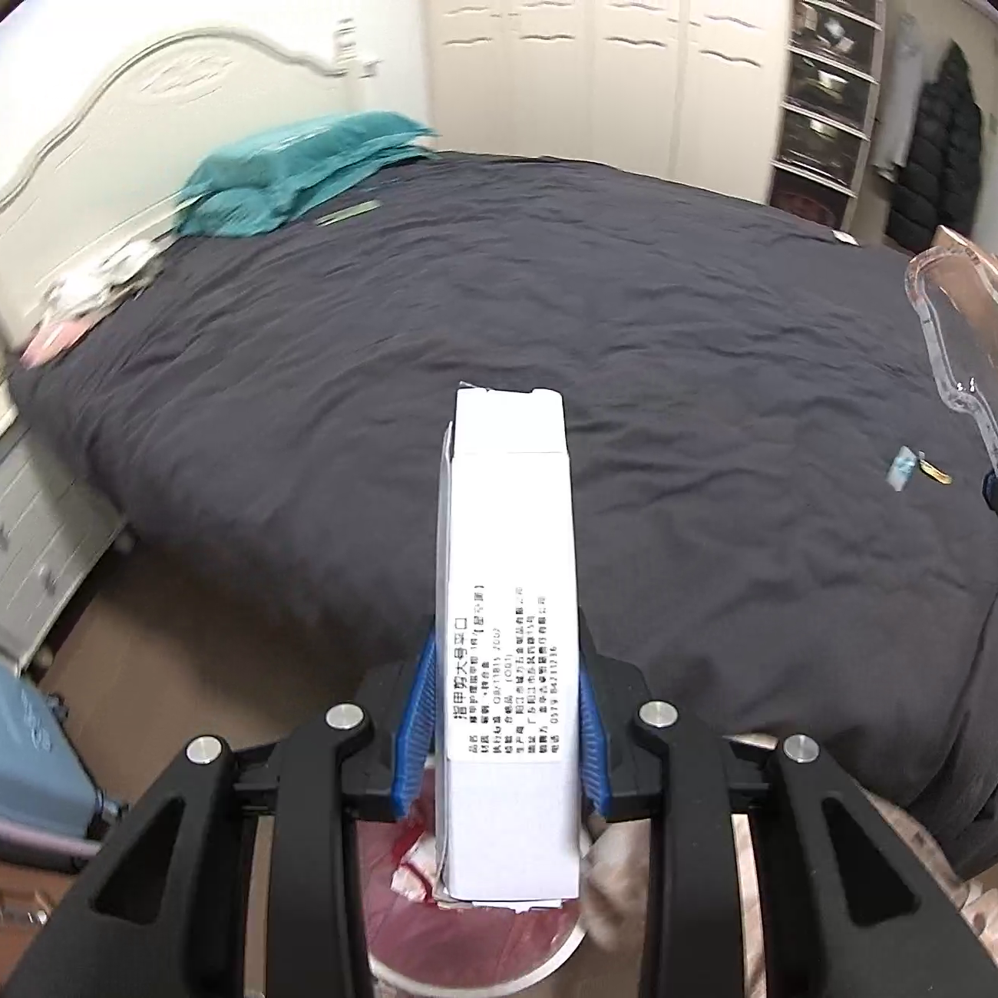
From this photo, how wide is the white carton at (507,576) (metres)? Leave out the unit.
0.030
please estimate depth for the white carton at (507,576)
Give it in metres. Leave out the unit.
0.108
